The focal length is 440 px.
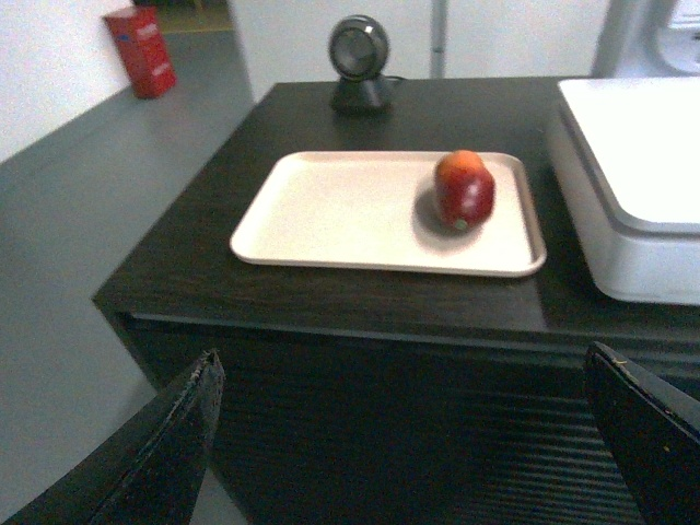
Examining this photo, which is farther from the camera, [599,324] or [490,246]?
[490,246]

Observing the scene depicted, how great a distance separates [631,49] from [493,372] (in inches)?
17.94

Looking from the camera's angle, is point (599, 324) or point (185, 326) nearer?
point (599, 324)

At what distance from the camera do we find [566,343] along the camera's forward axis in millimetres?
347

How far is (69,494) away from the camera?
6.3cm

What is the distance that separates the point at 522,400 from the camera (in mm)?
392

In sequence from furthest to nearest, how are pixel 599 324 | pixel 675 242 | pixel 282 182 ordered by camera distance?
pixel 282 182, pixel 599 324, pixel 675 242

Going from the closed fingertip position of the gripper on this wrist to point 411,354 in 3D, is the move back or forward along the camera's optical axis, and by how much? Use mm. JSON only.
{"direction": "forward", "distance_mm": 283}

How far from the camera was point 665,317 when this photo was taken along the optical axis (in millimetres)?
345

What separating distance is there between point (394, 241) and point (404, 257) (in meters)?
0.03

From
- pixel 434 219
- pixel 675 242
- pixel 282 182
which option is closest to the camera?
pixel 675 242

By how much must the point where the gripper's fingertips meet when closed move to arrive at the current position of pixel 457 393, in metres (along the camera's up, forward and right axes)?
(-0.087, 0.300, 0.080)

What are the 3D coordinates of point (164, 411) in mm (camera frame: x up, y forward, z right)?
(-25, 79, -35)

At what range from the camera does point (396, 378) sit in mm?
403

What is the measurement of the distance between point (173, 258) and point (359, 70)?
1.356 feet

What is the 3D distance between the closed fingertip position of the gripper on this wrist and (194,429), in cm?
4.4

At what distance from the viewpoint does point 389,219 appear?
18.75 inches

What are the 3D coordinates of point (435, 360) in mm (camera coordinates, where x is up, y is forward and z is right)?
(-75, 380, 65)

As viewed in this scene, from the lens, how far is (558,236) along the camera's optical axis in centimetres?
42.9

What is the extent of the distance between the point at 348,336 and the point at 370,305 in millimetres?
33

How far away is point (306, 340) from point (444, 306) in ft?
0.42

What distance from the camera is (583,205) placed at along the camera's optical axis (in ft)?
1.27

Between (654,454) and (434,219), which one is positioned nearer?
(654,454)

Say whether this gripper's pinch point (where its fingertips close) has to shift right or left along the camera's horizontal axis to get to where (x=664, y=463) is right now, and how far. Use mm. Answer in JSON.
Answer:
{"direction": "right", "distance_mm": 44}

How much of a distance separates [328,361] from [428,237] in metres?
0.16

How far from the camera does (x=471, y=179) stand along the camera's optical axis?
0.42 m

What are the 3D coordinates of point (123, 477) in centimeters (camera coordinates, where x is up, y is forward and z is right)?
(-3.1, 6.6, -3.6)
